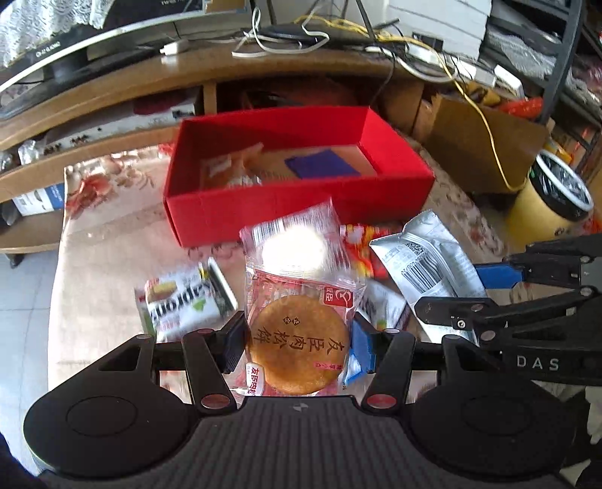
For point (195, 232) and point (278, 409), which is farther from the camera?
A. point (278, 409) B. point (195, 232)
B
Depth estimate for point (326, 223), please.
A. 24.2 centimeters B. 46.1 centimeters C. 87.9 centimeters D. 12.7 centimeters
A
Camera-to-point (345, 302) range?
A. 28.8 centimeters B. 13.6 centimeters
B
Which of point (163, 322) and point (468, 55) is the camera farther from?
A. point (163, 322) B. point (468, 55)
B
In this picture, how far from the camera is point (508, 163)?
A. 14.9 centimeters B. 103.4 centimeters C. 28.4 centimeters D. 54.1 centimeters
D
